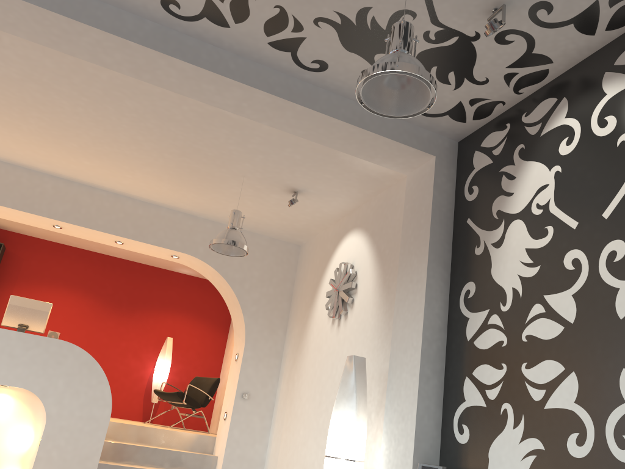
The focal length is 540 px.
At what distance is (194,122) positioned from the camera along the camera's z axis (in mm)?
4608

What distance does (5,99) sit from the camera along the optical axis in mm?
4710

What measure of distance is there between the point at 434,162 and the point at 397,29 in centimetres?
167

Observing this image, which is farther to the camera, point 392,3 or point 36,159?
point 36,159

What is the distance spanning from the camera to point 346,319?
5.29 metres

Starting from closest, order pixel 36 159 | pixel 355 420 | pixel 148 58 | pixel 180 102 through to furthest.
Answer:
pixel 148 58 < pixel 355 420 < pixel 180 102 < pixel 36 159

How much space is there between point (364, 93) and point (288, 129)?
155cm

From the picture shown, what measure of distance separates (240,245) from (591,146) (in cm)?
307

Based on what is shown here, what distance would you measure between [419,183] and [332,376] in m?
2.12

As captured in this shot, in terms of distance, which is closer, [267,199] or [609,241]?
[609,241]

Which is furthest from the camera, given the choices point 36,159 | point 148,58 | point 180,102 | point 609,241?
point 36,159

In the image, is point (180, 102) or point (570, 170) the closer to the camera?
point (570, 170)

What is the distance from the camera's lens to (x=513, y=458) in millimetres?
2925

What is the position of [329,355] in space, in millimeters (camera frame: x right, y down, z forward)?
(175, 1209, 5430)

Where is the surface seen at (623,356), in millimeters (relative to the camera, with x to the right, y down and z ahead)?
(1435, 562, 2497)

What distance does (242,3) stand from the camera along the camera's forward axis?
10.6 feet

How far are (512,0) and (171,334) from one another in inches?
303

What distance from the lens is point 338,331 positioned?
5.40 meters

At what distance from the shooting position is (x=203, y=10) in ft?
10.9

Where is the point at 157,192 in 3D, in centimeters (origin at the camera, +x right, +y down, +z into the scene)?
(-178, -48, 619)

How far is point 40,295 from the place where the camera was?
8502 mm

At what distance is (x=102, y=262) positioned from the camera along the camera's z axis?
9.00 meters

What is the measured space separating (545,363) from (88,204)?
5.19 m
